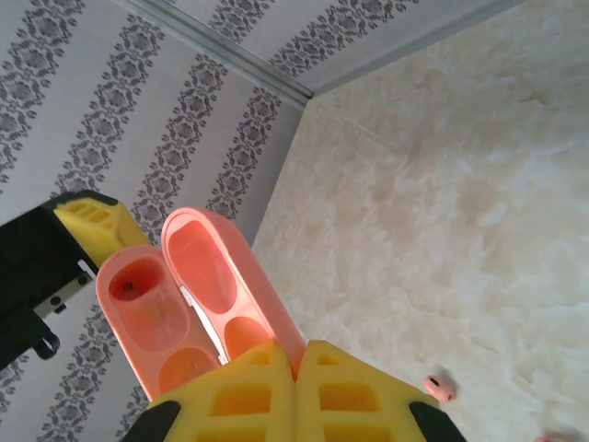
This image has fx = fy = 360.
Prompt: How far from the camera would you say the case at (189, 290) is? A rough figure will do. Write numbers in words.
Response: ten centimetres

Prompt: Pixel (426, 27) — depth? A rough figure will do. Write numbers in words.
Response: forty-eight centimetres

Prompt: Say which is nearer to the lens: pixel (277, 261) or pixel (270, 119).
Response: pixel (277, 261)

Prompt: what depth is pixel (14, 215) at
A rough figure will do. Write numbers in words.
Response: sixty-three centimetres

